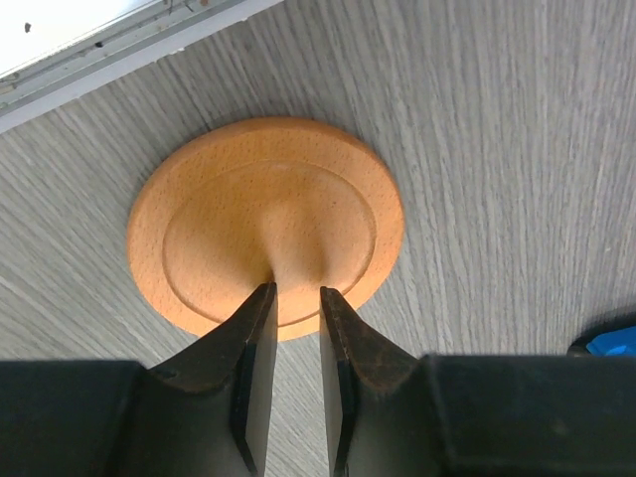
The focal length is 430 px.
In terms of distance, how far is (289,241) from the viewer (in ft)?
0.45

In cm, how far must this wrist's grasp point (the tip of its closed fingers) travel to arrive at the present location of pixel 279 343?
4.1

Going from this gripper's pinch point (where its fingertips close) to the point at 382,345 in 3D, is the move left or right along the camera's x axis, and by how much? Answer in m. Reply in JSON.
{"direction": "right", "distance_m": 0.021}

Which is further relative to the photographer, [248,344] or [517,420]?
[248,344]

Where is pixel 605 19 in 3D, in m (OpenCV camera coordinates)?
(0.082, -0.063, 0.124)

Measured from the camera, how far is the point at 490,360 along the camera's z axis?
0.04 meters

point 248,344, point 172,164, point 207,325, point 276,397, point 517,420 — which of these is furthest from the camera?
point 276,397

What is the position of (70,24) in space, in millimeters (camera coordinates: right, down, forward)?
(-64, -55, 107)

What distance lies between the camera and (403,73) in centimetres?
12.0

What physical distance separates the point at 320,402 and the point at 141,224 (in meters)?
0.14

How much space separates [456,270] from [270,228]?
85 millimetres

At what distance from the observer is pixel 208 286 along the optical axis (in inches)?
5.56

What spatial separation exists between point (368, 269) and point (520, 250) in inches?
2.78

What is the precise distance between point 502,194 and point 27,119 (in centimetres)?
15.0

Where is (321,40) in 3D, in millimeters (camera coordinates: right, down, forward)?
(1, -51, 110)

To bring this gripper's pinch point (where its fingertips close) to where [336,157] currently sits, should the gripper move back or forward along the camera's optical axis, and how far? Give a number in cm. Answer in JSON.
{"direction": "back", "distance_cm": 2.5}

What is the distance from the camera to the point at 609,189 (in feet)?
0.55

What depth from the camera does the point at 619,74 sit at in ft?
0.45

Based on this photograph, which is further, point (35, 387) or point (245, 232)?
point (245, 232)

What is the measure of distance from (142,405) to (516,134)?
0.14 metres

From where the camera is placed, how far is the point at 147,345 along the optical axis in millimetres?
163

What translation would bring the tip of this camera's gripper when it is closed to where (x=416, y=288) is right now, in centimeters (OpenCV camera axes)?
(4.9, 0.2, 2.9)

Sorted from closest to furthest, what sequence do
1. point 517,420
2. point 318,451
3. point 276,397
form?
point 517,420 → point 276,397 → point 318,451

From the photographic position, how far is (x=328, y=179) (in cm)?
12.7

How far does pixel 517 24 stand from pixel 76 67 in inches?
4.66

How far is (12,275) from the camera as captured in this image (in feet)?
0.43
